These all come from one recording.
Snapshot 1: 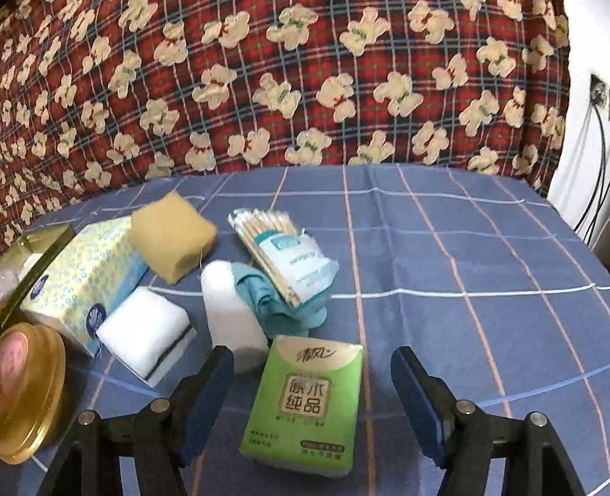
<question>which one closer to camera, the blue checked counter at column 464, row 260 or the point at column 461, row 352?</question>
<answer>point at column 461, row 352</answer>
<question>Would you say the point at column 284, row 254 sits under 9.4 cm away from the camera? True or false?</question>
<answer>False.</answer>
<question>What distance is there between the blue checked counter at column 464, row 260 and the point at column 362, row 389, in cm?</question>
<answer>15.8</answer>
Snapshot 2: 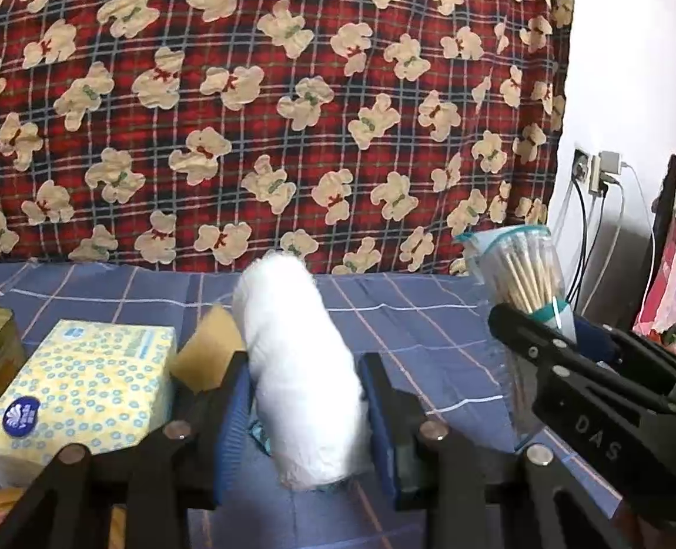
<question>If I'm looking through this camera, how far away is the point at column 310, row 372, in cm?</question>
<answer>9.8</answer>
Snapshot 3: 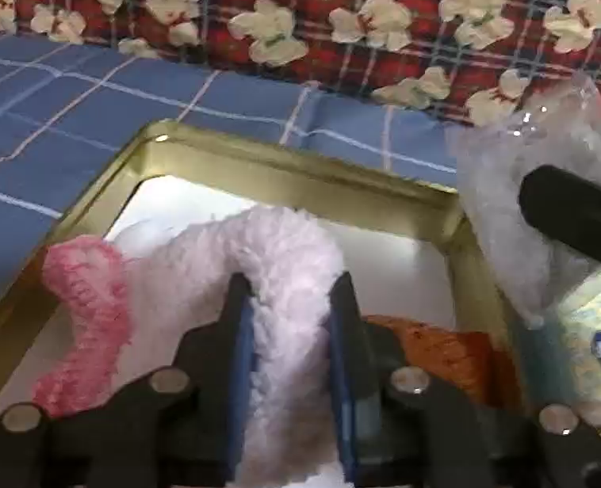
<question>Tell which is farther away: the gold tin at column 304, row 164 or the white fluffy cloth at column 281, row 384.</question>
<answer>gold tin</answer>
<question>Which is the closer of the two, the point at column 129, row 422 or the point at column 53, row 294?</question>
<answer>point at column 129, row 422</answer>
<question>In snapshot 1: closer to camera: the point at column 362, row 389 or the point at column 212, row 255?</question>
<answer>point at column 362, row 389</answer>
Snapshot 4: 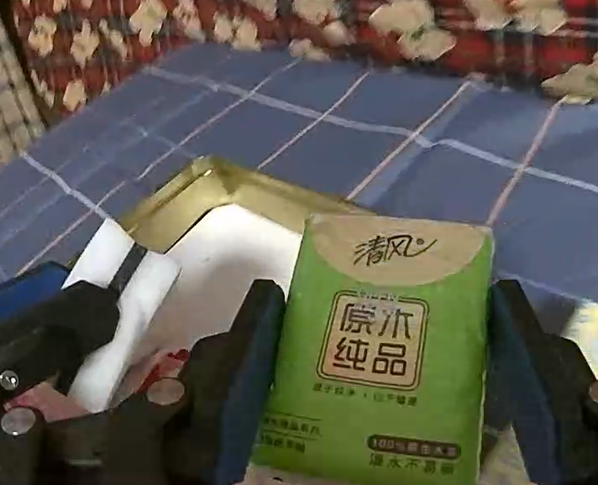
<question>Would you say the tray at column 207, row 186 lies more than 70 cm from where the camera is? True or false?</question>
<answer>False.</answer>
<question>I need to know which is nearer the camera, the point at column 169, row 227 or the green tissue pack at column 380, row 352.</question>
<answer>green tissue pack at column 380, row 352</answer>
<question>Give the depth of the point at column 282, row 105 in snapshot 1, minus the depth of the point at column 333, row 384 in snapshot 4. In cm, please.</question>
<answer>27.7</answer>
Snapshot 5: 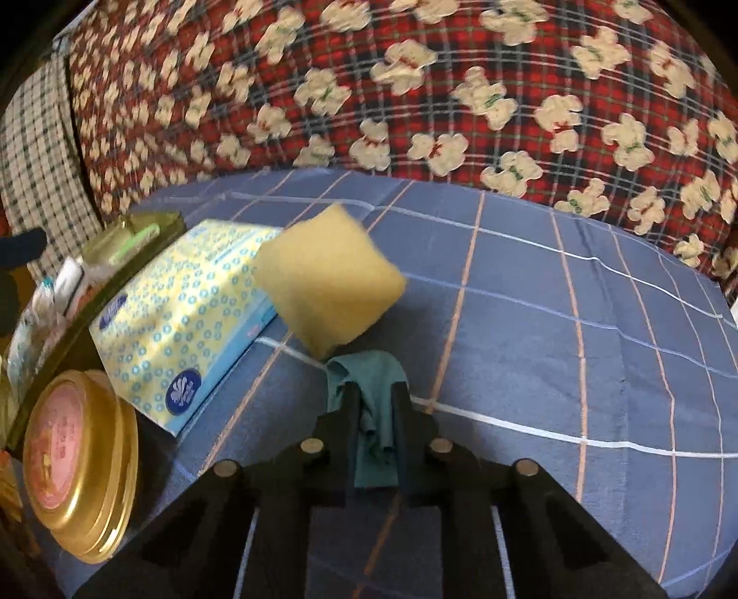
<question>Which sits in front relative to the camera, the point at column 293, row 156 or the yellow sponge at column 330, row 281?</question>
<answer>yellow sponge at column 330, row 281</answer>
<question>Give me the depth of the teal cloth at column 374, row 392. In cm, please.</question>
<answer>11.4</answer>
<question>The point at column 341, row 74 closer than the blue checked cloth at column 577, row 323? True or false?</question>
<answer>False.</answer>
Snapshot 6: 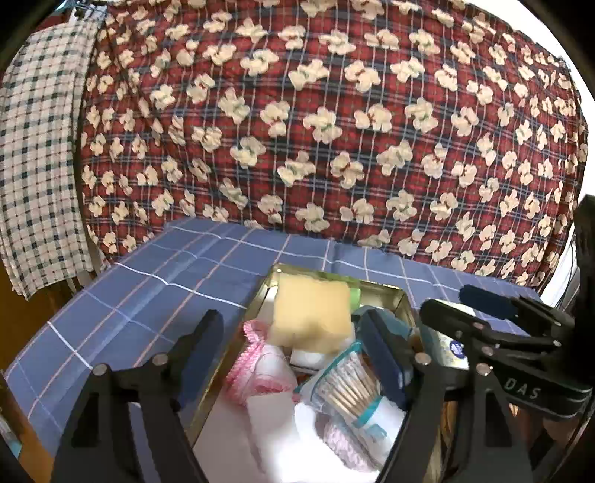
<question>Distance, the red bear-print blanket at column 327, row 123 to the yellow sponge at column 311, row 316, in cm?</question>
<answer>36.6</answer>
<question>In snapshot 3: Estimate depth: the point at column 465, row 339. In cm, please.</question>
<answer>19.8</answer>
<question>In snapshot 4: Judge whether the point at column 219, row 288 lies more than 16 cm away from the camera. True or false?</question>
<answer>True.</answer>
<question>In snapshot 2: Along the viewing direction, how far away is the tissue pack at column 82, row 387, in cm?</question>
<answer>14.2</answer>
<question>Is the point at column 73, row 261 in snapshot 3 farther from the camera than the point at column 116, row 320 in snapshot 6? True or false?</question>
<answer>False.</answer>
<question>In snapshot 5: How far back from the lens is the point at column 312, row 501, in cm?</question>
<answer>6.3</answer>
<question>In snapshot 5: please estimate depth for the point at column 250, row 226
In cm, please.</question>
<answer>15.8</answer>
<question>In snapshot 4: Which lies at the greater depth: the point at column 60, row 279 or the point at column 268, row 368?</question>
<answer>point at column 60, row 279</answer>
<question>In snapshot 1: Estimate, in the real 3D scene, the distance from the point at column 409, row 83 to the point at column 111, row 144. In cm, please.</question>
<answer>51.7</answer>
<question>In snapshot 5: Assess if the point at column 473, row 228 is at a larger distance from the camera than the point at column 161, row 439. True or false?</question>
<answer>True.</answer>
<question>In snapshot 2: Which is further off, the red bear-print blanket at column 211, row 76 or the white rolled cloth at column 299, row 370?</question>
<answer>red bear-print blanket</answer>
